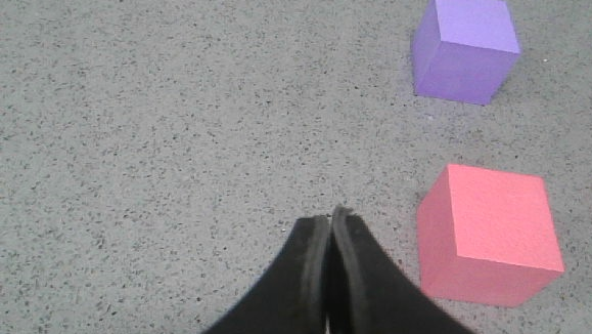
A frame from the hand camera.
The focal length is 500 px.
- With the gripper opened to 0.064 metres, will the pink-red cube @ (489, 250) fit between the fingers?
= No
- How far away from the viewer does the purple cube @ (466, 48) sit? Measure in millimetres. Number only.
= 368
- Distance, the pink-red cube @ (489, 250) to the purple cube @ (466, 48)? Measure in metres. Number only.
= 0.161
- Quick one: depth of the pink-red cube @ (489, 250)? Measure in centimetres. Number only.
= 26.6
